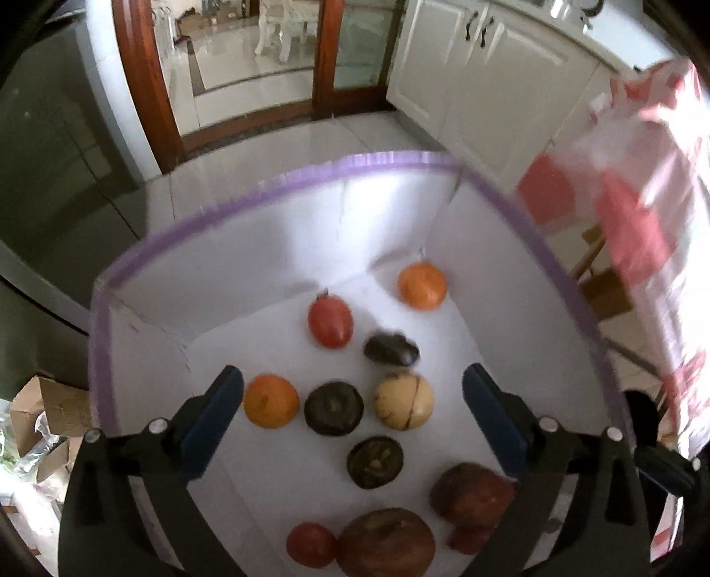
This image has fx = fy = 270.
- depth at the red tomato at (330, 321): 7.6 inches.
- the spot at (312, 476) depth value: 6.5 inches.
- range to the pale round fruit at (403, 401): 6.4 inches.
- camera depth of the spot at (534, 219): 6.8 inches.
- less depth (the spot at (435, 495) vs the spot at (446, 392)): The spot at (435, 495).
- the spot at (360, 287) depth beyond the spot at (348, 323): 1.5 inches.
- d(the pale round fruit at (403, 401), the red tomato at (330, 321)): 2.9 inches.
